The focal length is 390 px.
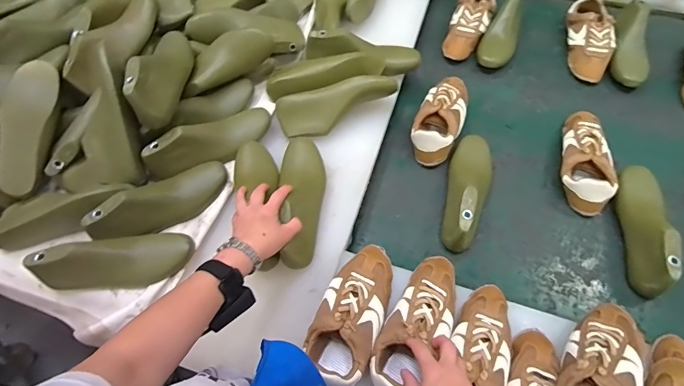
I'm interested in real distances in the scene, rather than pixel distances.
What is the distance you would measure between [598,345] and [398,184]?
404 mm

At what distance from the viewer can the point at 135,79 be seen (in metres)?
0.62

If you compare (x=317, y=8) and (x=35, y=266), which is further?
(x=317, y=8)

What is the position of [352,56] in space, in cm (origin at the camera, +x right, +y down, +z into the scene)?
(2.1, -27.3, 77.3)

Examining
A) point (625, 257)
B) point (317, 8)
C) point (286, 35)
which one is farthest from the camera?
point (317, 8)

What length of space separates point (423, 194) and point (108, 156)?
56.4cm

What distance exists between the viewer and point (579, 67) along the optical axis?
2.861 ft

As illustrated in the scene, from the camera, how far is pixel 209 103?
0.76 meters

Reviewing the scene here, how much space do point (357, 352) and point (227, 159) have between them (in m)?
0.42

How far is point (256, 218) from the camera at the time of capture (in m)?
0.56

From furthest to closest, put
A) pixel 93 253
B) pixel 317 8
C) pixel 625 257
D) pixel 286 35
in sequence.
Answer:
pixel 317 8
pixel 286 35
pixel 625 257
pixel 93 253

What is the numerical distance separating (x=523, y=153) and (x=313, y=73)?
0.45 metres

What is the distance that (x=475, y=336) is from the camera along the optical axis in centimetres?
53.1

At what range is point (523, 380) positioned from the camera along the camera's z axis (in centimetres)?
51.2

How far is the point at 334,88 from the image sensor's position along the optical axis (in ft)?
2.41

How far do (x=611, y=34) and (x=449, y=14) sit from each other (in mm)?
365

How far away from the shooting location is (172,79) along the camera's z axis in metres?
0.67

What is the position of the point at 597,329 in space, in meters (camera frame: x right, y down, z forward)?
(0.348, 0.186, 0.526)

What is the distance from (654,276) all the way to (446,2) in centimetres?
77.4

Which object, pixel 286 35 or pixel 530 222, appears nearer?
pixel 530 222

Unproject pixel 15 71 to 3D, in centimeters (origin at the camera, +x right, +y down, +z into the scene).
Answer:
(-55.9, -20.7, 66.0)

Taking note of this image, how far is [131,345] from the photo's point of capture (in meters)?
0.38

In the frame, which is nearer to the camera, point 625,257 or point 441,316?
point 441,316
